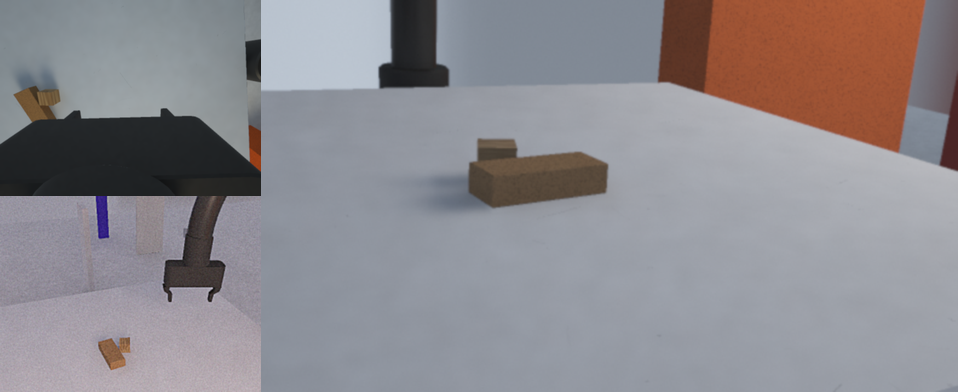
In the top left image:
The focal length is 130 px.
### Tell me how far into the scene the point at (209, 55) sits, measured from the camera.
26.3 cm

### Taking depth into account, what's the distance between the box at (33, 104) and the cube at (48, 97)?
4.5 cm

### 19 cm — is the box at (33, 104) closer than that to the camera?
no

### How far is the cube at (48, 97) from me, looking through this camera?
26.9 cm

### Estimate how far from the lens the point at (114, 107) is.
30.2 cm

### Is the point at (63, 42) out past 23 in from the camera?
no

